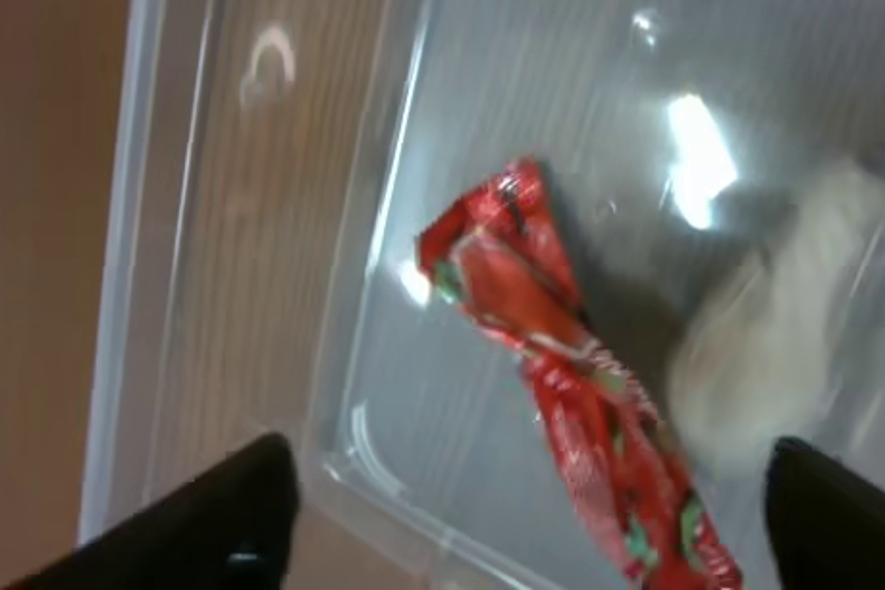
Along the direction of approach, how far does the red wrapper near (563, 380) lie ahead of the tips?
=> 86 mm.
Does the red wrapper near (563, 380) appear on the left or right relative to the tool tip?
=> Right.
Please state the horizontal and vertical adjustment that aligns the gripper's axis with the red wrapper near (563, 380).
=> 10 mm right / 48 mm down.
